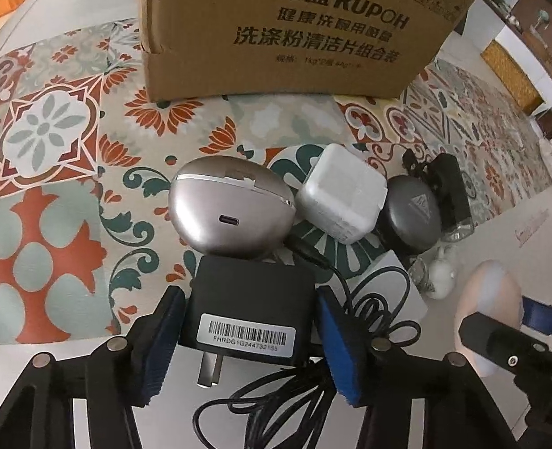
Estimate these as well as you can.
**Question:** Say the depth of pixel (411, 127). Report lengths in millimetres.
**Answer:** 238

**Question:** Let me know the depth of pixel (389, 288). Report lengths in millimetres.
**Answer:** 143

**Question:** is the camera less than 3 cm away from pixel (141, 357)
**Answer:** No.

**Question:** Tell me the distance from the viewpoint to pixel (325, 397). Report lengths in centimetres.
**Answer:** 9.5

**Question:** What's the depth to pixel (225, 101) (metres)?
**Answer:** 0.180

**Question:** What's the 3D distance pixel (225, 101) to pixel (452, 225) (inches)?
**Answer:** 7.6

